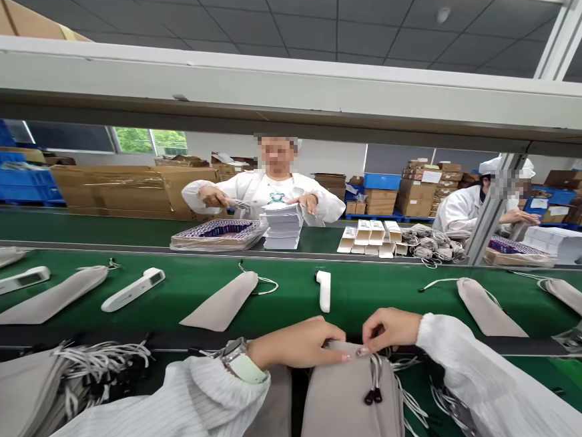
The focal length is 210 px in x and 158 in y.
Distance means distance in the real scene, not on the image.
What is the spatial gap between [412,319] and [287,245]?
528mm

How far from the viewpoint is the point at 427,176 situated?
2.838 metres

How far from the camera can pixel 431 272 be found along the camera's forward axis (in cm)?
55.3

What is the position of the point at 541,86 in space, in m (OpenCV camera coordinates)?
(0.265, -0.190, 0.166)

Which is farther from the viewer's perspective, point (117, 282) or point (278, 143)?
point (278, 143)

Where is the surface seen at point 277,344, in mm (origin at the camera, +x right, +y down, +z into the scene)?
(-13, 181, 232)

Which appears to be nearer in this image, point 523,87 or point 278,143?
point 523,87

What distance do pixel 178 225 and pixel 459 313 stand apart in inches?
53.34

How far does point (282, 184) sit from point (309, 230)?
0.340 metres

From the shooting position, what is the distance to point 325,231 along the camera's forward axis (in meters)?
1.060

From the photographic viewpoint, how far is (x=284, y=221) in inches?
28.07

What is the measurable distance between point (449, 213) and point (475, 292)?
65.8 cm

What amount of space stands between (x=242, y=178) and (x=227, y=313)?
81.6 centimetres

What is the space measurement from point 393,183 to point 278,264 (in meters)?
3.097

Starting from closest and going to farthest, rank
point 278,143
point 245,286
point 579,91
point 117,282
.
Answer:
point 579,91 → point 245,286 → point 117,282 → point 278,143

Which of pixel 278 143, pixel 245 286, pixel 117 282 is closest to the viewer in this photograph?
pixel 245 286

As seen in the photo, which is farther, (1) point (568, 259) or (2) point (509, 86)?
(1) point (568, 259)

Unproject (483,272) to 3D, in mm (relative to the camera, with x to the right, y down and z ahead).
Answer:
(627, 234, 545)

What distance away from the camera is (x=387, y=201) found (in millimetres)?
3140

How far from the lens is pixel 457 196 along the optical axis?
887 mm

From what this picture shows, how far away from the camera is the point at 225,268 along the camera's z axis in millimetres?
663

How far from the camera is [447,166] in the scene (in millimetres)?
2749

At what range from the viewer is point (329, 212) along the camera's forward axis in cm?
87.7
